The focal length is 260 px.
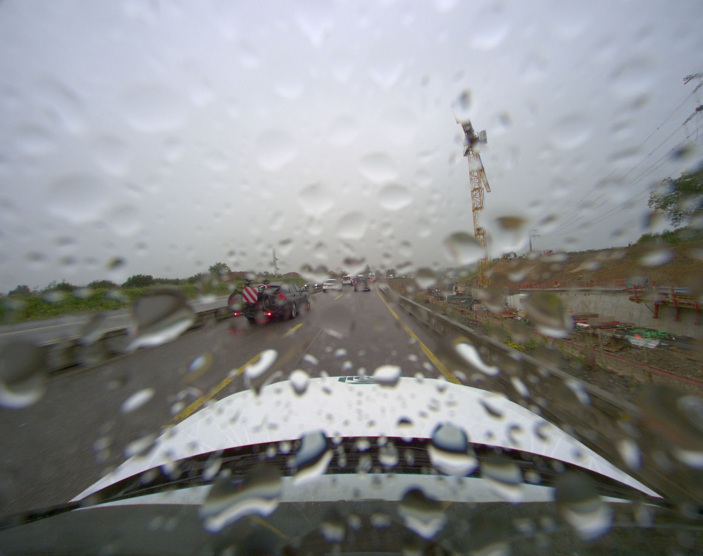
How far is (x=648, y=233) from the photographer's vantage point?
71.3 meters

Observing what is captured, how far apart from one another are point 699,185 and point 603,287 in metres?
26.6

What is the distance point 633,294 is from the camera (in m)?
32.3

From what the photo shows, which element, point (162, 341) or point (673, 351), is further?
point (673, 351)

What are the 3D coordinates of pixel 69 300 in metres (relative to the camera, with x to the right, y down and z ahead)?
(-20.78, 1.68, 19.04)

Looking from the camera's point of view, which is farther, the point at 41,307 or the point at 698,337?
the point at 698,337

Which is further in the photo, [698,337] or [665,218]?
[665,218]

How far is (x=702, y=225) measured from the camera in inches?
1456

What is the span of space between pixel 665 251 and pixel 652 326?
16.5 meters

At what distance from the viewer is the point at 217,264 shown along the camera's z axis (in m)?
7.93

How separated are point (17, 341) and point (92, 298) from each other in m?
17.5

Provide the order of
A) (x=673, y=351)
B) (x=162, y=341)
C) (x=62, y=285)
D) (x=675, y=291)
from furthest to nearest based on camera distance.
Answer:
(x=62, y=285)
(x=675, y=291)
(x=673, y=351)
(x=162, y=341)

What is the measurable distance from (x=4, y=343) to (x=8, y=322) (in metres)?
9.67

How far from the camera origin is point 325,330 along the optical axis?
7715 millimetres

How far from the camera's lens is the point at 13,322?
540 inches

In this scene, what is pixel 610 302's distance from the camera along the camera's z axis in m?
35.5

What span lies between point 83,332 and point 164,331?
3927 mm

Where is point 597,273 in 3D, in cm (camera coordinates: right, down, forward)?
(4168, -54, 4548)

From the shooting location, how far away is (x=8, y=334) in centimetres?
910

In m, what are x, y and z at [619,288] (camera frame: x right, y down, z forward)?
(33.84, 1.60, 33.82)

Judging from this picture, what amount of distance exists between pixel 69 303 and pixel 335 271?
2041 centimetres

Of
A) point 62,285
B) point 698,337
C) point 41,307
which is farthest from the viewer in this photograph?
point 62,285

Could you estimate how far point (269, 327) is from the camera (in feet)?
27.1
